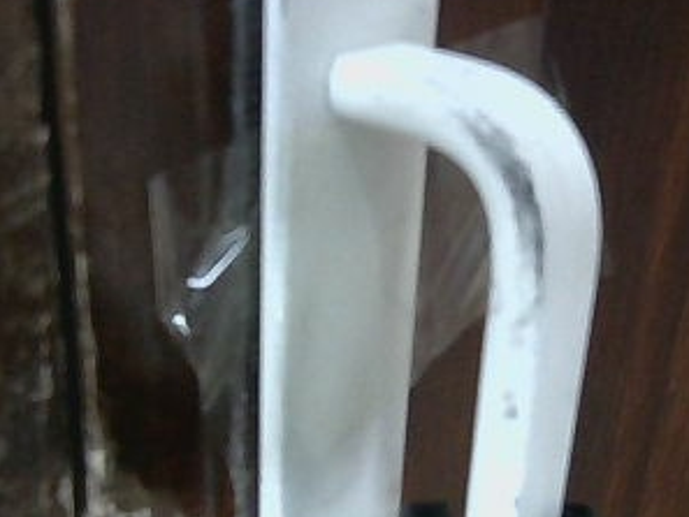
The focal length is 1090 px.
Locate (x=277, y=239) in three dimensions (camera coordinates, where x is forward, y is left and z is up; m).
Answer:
(0.132, 0.008, 0.002)

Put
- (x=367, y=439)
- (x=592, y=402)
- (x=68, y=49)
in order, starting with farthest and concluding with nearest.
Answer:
(x=592, y=402), (x=367, y=439), (x=68, y=49)

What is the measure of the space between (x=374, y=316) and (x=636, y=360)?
3.61 inches

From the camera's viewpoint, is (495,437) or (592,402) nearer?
(495,437)

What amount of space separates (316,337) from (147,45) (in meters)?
0.045

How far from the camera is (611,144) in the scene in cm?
18.7

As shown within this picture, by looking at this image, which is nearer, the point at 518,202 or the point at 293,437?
the point at 518,202

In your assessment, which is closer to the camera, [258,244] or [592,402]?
[258,244]

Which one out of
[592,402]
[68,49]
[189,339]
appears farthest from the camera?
[592,402]

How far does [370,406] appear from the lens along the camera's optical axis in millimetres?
156

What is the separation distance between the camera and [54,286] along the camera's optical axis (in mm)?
117

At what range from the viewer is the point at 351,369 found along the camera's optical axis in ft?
0.492

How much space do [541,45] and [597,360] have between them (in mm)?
73

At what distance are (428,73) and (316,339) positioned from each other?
0.040 meters

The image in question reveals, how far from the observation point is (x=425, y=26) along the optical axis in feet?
0.452

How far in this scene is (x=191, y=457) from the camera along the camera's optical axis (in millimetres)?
140

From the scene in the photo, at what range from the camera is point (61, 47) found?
0.357ft

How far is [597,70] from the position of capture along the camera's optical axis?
176 mm

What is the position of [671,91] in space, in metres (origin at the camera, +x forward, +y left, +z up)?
(0.194, -0.059, 0.030)

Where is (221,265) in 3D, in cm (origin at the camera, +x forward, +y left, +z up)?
(13.3, 1.5, -0.1)

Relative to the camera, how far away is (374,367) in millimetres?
154
